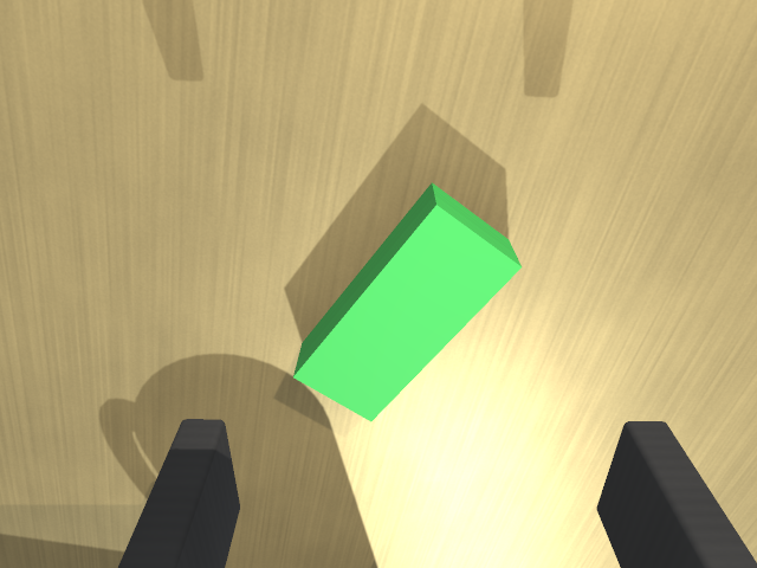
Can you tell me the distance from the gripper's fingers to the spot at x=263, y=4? Approx. 11.4 cm
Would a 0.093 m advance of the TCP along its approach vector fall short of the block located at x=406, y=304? No
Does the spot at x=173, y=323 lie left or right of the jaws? Left
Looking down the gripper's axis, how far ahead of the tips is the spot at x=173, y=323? Approx. 6.8 cm
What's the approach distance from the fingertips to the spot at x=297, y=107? Approx. 6.9 cm
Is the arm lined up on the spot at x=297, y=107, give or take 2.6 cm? No
